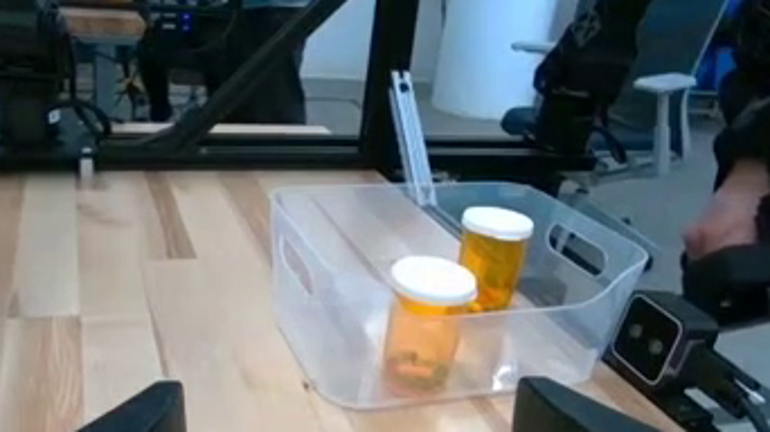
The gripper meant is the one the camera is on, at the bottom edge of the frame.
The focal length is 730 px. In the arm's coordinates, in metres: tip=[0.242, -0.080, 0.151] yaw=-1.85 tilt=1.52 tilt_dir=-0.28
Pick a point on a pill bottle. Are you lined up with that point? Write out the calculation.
Pill bottle: at (433, 286)
Where the gripper would land if it went straight down: below the picture
Error right in the picture: about 0.071 m
Error up in the picture: about 0.263 m
Picture right, in the arm's axes = (cos(yaw), sin(yaw)) = (cos(-1.85), sin(-1.85)) = (-0.276, -0.961)
Picture up, in the arm's axes = (-sin(yaw), cos(yaw)) = (0.961, -0.276)
Move = error right * picture right + error up * picture up = 0.071 * (-0.276, -0.961) + 0.263 * (0.961, -0.276) = (0.233, -0.141) m
Goal = tip + move = (0.242, -0.080) + (0.233, -0.141) = (0.475, -0.221) m
Length of the move = sqrt(0.233^2 + (-0.141)^2) = 0.272 m
Lined up (within 0.02 m)? 0.272 >= 0.02, so no
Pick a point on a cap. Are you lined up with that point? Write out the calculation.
Cap: at (489, 221)
Where the gripper would land if it went straight down: below the picture
Error right in the picture: about 0.115 m
Error up in the picture: about 0.333 m
Picture right, in the arm's axes = (cos(yaw), sin(yaw)) = (cos(-1.85), sin(-1.85)) = (-0.276, -0.961)
Picture up, in the arm's axes = (-sin(yaw), cos(yaw)) = (0.961, -0.276)
Move = error right * picture right + error up * picture up = 0.115 * (-0.276, -0.961) + 0.333 * (0.961, -0.276) = (0.288, -0.202) m
Goal = tip + move = (0.242, -0.080) + (0.288, -0.202) = (0.530, -0.282) m
Length of the move = sqrt(0.288^2 + (-0.202)^2) = 0.352 m
Lined up (within 0.02 m)? 0.352 >= 0.02, so no
